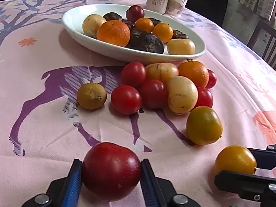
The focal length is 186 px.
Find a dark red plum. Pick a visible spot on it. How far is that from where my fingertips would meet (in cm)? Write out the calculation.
Where the fingertips would meet: at (109, 167), depth ≈ 13.1 cm
Dark red plum: at (112, 171), depth ≈ 10.3 cm
Ahead = object depth - fingertip depth = 10.3 - 13.1 = -2.8 cm
Right of the fingertips ≈ 0.1 cm
Down from the fingertips ≈ -0.5 cm
Straight-line distance = √(ahead² + right² + down²) = √((-2.8)² + 0.1² + (-0.5)²) = 2.8 cm
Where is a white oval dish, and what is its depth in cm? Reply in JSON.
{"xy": [83, 37], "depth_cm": 21.8}
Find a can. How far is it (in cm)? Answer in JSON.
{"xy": [157, 0], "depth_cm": 45.7}
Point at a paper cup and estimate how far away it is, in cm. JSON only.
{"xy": [178, 2], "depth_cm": 46.4}
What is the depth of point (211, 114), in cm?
15.5
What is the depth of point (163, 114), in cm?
19.4
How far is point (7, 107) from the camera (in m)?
0.173
